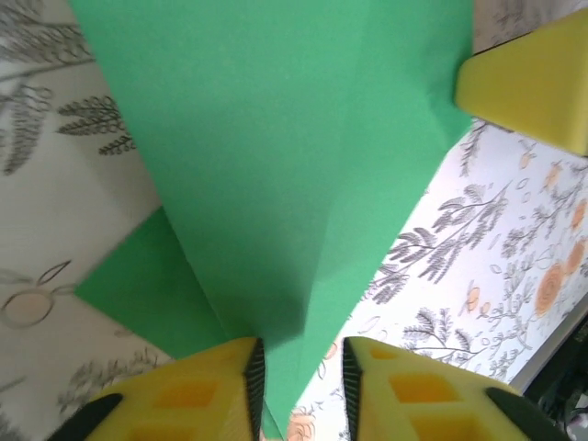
Which is further into the scene, the spot at pixel x=83, y=363 or the spot at pixel x=366, y=107? Reply in plain English. It's the spot at pixel x=366, y=107.
How far back from the lens is the spot at pixel x=534, y=178? Reply in plain English. Close to 7.6 inches.
How far off is the spot at pixel x=243, y=255 from whoever took this picture? Reply in plain English. Depth: 3.8 inches.
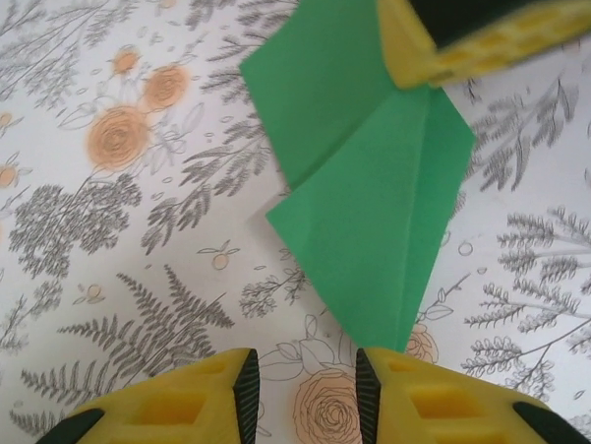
Which is further into the scene, the paper at x=366, y=184 or the spot at pixel x=122, y=439? Reply in plain English. It's the paper at x=366, y=184.
How far back from the lens is the spot at pixel x=85, y=292? Reply in plain English. Close to 8.2 inches.
How far off is the spot at pixel x=506, y=139 from whoever took this picture? Reply in plain English. Depth: 7.3 inches.
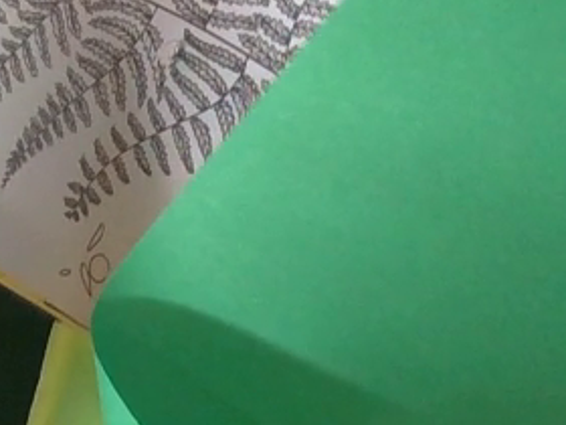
How far back from the lens is the paper at x=524, y=142? Reply in plain English. Close to 4.6 inches.
How far off is the spot at pixel x=548, y=401 from whoever took this picture? Reply in plain English. Depth: 4.5 inches.
